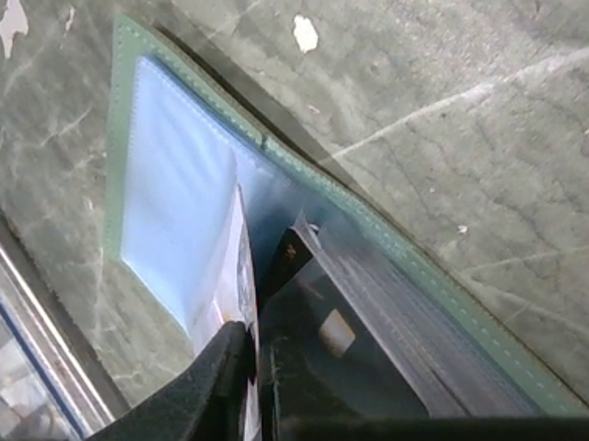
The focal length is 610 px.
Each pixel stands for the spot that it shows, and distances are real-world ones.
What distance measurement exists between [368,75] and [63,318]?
268 millimetres

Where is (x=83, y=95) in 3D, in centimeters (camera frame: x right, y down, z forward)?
(-7.5, -4.4, 21.9)

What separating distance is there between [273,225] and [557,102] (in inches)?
2.77

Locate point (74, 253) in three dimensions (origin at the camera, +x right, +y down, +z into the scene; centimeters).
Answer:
(-10.1, 1.5, 27.7)

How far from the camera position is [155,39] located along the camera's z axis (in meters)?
0.162

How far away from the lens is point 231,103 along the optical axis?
154 millimetres

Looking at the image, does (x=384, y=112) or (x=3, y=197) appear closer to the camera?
(x=384, y=112)

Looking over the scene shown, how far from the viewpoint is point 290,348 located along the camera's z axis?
122 mm

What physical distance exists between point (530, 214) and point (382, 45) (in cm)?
4.5

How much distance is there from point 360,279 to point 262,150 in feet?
0.136

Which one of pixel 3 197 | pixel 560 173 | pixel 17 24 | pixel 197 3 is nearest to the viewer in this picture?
pixel 560 173

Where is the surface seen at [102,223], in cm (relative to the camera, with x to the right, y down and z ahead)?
(-7.8, 0.1, 24.6)

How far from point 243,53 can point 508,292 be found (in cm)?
8.5

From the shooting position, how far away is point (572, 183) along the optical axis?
0.110m

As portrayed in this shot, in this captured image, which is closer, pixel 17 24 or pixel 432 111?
pixel 432 111

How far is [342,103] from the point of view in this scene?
0.457 ft

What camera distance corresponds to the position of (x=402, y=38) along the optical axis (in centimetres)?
12.3

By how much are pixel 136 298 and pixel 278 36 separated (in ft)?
0.464

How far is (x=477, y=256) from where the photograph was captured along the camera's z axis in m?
0.129

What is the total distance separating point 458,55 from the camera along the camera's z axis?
0.116m

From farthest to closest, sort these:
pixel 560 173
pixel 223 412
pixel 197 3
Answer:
pixel 197 3 > pixel 560 173 > pixel 223 412

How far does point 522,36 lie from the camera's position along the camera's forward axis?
107 mm
